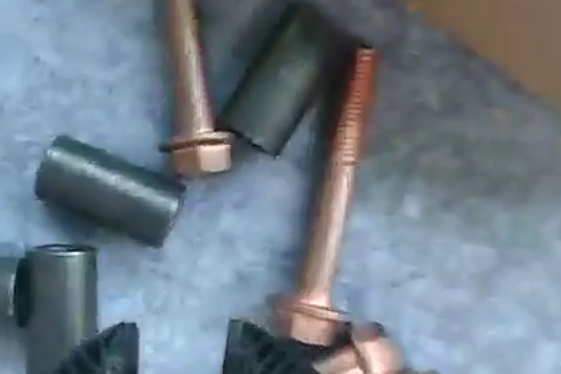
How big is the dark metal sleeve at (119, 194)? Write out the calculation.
Actual span ≈ 3.4 cm
Endpoints: (42, 163), (175, 217)
Apparent span = sqrt((175 - 42)^2 + (217 - 163)^2) = 144 px
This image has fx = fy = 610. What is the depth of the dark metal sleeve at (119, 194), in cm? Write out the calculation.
Distance = focal length * actual span / apparent span = 610 * 3.4 / 144 = 14.4 cm
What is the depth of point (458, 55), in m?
0.16
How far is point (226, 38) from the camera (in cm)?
16.1
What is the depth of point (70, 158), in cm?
14.7
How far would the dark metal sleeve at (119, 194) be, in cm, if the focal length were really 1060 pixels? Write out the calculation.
Distance = focal length * actual span / apparent span = 1060 * 3.4 / 144 = 25.0 cm
